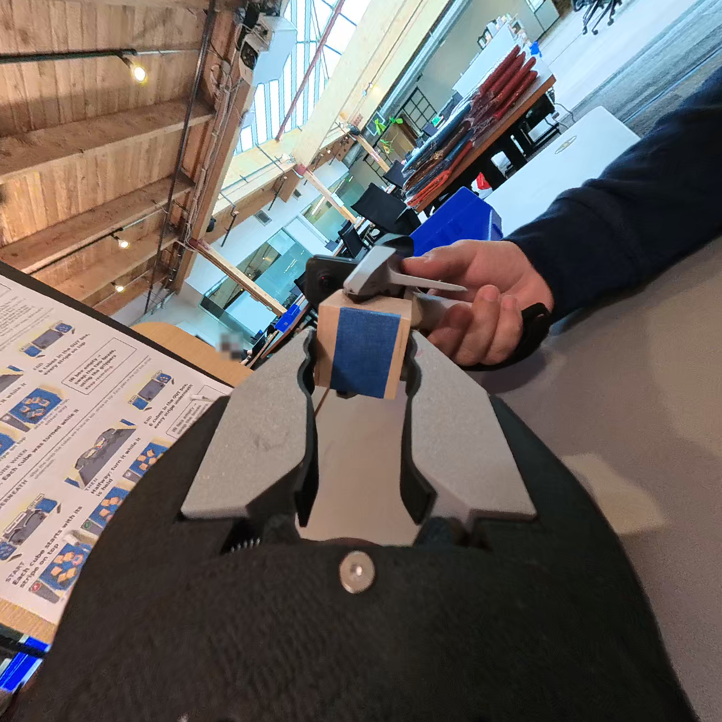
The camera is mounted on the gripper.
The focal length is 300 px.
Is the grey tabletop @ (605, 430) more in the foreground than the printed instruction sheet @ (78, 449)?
yes
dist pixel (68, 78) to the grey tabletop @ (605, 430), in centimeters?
Roughly 435.2cm.
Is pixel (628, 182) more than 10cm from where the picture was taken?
yes
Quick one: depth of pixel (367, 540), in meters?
Somewhere near 0.279m.
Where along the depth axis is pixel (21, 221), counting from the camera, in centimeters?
That's 316.0cm.
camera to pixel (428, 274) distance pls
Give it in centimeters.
Somewhere near 19.7cm.
